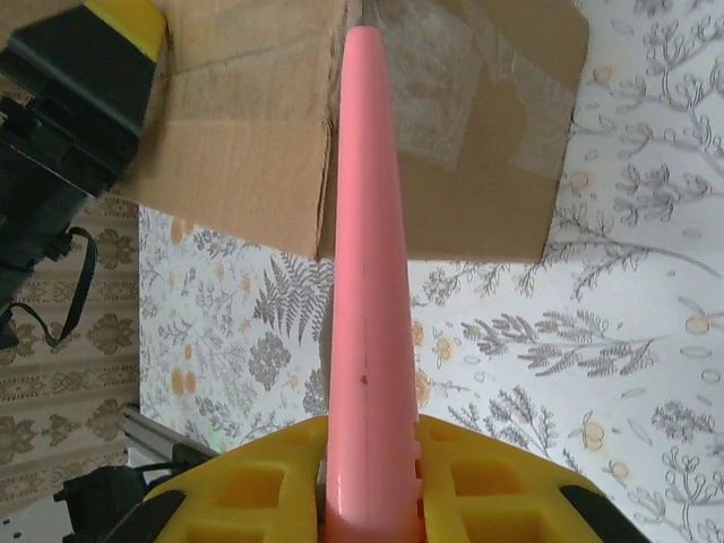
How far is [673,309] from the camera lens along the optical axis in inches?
8.10

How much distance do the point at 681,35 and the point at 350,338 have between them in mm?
236

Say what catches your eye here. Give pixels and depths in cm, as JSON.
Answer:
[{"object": "pink cutter", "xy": [368, 283], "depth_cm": 7.2}, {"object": "box", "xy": [453, 136], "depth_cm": 17.2}]

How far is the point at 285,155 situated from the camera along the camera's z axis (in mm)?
144

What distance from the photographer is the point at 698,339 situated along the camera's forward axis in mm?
199

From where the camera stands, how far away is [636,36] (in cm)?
21.8

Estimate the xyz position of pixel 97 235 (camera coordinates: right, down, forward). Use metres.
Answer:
(-0.443, -0.058, 0.726)

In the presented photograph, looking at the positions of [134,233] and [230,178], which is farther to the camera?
[134,233]

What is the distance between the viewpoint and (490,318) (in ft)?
0.893

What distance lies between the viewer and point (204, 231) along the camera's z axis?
541 mm

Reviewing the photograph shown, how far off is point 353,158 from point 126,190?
0.707ft

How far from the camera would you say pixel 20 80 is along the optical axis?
19.2 centimetres

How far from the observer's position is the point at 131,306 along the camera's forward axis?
758 mm

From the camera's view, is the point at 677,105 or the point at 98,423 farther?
the point at 98,423

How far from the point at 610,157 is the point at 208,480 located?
0.236 m

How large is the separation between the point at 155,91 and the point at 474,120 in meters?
0.160

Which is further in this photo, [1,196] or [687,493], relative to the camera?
[1,196]

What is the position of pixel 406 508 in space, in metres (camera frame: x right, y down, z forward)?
(0.006, 0.033, 0.062)
